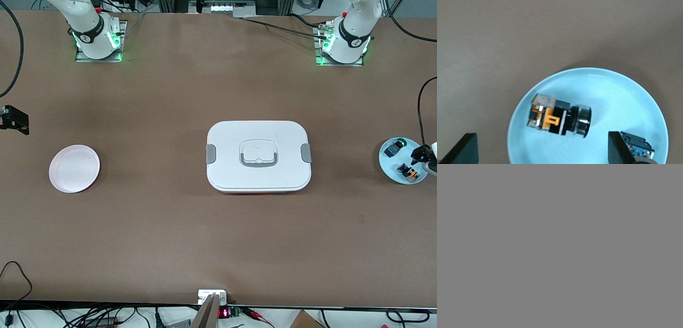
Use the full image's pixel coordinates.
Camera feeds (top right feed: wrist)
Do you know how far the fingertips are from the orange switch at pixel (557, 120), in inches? 2.8 inches
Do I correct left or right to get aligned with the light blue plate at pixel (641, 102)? right
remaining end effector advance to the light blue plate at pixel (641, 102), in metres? 0.094 metres
